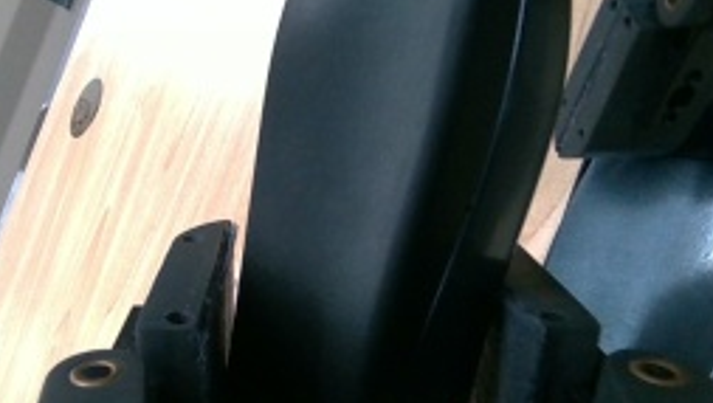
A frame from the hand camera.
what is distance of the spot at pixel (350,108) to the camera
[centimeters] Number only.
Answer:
6.5
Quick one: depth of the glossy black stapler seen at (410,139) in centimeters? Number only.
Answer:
6.1
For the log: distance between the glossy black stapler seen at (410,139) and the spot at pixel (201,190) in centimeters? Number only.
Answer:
26.9
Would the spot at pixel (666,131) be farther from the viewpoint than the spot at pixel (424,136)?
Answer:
yes
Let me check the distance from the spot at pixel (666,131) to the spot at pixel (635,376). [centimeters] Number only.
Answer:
9.2
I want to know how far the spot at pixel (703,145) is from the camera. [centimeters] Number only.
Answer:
15.7
